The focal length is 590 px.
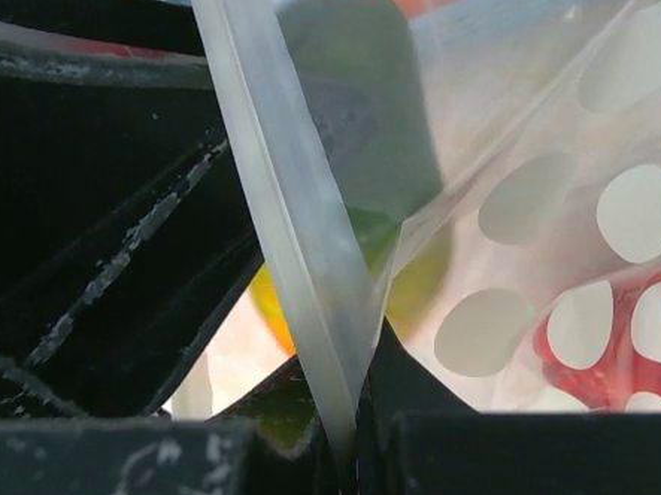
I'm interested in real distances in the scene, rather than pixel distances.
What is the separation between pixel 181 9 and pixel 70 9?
0.100 feet

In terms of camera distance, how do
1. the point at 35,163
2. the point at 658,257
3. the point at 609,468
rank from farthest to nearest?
the point at 658,257, the point at 35,163, the point at 609,468

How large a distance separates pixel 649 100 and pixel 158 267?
270 mm

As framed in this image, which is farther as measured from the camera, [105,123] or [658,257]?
[658,257]

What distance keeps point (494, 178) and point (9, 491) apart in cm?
29.5

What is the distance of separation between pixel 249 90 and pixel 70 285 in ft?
0.14

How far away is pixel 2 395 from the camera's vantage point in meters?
0.08

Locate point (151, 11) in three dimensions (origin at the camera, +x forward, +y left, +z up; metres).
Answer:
(0.159, 0.048, 0.064)

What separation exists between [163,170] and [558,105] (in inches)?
9.84

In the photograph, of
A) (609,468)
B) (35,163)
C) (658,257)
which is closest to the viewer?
(609,468)

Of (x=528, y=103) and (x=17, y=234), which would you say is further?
(x=528, y=103)

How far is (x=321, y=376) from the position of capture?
0.10 m

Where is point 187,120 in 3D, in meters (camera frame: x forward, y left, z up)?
(0.097, 0.023, 0.021)

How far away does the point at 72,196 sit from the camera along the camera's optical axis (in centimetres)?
9.0

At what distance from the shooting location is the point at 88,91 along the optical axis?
8.5 cm

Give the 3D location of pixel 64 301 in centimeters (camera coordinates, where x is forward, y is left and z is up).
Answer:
(9.3, 4.1, -0.8)

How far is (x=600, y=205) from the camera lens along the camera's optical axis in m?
0.29

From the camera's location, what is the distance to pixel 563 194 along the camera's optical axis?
29.6 cm

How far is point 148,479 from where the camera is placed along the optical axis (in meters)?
0.03

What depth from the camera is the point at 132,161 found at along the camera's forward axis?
0.308 ft

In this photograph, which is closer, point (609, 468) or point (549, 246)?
point (609, 468)

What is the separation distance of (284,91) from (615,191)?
0.782ft

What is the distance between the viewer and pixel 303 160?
105 mm
